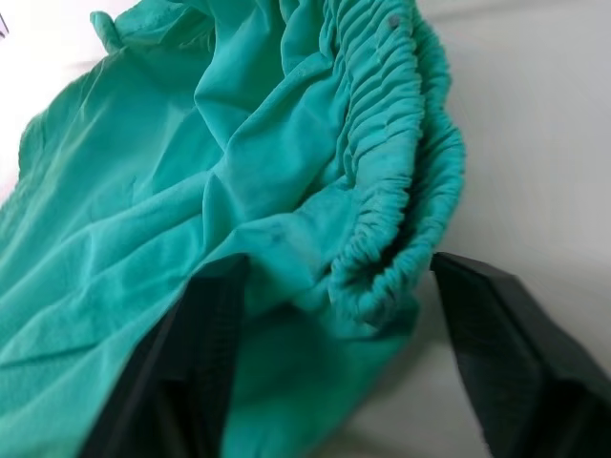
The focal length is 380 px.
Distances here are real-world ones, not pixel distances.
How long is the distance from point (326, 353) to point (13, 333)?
114 mm

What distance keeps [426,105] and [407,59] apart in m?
0.011

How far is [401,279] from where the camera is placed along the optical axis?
0.247 feet

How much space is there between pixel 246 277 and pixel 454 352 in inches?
1.98

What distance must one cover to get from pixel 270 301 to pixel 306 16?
0.094 m

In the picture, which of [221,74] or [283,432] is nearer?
[283,432]

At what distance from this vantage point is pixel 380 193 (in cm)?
7.8

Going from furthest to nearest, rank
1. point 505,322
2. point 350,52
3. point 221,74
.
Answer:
point 221,74 > point 350,52 > point 505,322

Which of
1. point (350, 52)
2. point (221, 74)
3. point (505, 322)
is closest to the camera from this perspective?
point (505, 322)

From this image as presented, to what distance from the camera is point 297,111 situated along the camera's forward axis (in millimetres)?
120

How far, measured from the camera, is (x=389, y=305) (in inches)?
3.00

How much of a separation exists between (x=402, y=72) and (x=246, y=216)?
0.190 ft

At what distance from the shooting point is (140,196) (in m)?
0.159

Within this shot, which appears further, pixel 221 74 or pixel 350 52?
pixel 221 74

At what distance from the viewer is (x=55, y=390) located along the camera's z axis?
111mm

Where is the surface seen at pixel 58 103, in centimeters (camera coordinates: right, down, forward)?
(-13.8, -7.1, 21.2)

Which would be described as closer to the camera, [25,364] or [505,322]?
[505,322]

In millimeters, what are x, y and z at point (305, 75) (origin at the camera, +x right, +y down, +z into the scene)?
(2, -49, 120)

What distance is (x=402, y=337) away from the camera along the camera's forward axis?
0.085 meters

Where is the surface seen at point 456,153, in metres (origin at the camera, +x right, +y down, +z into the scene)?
(0.033, -0.016, 0.079)

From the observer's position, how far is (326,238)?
94mm

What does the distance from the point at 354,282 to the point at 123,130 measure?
16.7cm

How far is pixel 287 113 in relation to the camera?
0.123 metres
